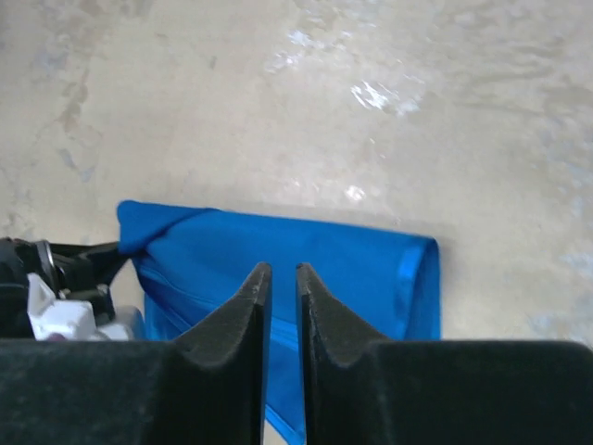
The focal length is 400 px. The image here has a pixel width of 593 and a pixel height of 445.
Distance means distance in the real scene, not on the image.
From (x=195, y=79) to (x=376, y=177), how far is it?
7.01 inches

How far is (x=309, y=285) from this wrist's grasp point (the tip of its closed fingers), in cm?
3.5

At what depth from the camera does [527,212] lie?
8.53 inches

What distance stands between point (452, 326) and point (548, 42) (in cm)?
16.2

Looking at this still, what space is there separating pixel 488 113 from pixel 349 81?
0.290ft

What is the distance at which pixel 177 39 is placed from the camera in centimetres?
34.2

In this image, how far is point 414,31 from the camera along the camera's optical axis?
9.64 inches

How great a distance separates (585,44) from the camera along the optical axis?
20.4cm

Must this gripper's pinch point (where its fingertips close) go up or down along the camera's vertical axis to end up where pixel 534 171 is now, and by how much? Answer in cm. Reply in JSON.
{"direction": "up", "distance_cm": 4.5}

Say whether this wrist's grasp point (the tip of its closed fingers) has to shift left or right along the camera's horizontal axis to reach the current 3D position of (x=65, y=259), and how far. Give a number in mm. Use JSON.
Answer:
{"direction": "left", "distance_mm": 136}

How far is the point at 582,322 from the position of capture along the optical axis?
0.205 m

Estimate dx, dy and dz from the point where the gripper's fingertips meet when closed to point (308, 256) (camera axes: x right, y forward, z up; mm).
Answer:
(12, 116, -5)

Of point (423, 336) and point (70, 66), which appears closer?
point (423, 336)

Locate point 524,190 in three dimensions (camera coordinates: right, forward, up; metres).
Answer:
(0.122, 0.217, 0.017)

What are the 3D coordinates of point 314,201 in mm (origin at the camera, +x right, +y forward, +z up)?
(12, 280, 14)

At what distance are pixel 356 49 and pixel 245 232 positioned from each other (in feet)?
0.474

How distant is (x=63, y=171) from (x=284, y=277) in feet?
1.002

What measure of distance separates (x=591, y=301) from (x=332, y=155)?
166 mm

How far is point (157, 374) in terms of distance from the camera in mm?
32

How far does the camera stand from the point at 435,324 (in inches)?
9.33

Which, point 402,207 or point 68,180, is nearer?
point 402,207

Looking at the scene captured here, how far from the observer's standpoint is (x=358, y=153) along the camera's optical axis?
0.264 metres

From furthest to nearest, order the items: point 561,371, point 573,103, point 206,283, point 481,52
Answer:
1. point 206,283
2. point 481,52
3. point 573,103
4. point 561,371

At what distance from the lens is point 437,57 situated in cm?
23.9

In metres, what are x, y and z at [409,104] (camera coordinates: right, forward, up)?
(0.068, 0.247, 0.072)

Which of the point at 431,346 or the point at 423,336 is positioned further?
the point at 423,336

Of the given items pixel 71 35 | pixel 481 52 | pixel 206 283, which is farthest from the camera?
pixel 71 35
